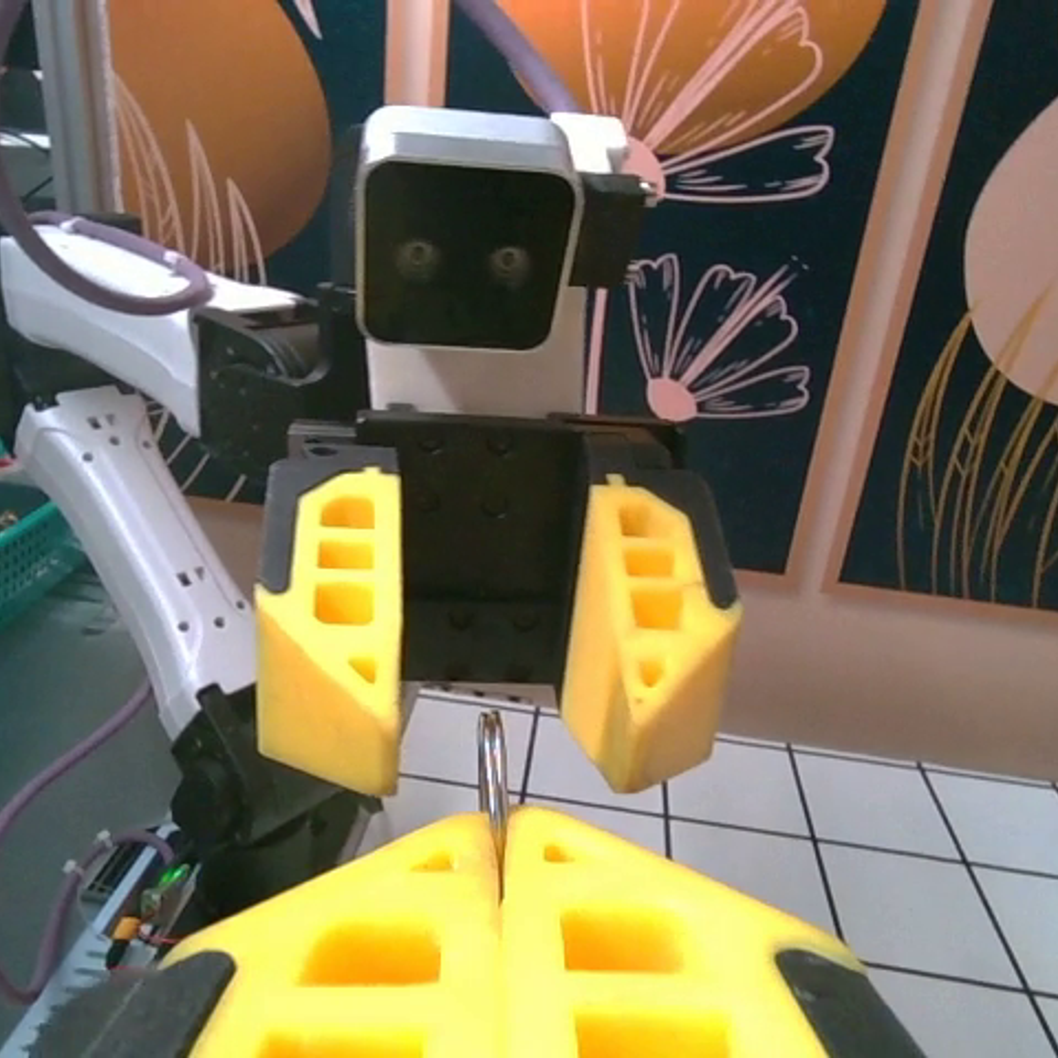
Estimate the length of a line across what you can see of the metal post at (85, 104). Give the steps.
Physical size ≈ 4.3 cm
Endpoints: (48, 108), (109, 103)
Size in pixels = √((109 - 48)² + (108 - 103)²) = 61 px
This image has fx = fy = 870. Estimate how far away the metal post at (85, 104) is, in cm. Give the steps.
Depth = focal length × physical size / size in pixels = 870 × 4.3 / 61 = 61.3 cm
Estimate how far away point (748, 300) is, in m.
0.639
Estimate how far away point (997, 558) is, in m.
0.684
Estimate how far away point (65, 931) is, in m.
0.483
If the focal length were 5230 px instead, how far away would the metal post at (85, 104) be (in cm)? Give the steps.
Depth = focal length × physical size / size in pixels = 5230 × 4.3 / 61 = 368.7 cm
